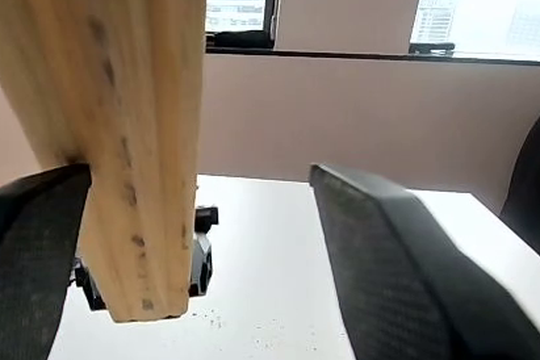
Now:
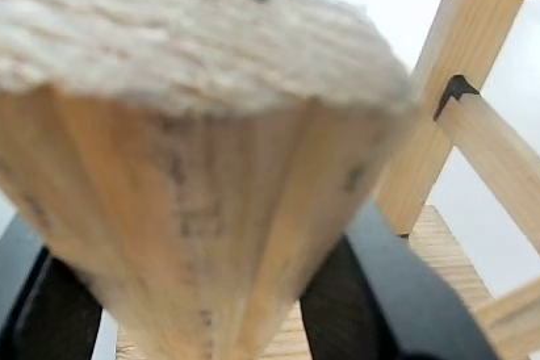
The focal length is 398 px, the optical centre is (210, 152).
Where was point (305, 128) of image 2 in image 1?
moved
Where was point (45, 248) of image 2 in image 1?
on the gripper
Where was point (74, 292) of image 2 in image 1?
on the gripper
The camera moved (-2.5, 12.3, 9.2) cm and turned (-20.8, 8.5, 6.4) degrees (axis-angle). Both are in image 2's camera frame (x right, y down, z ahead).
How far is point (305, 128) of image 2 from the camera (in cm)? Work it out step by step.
Match in image 1: it moved, so can't triangulate
Depth by eye ≈ 4.7 cm
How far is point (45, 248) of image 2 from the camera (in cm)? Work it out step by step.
Match in image 1: it moves with the camera, so can't triangulate
Depth by eye ≈ 6.7 cm
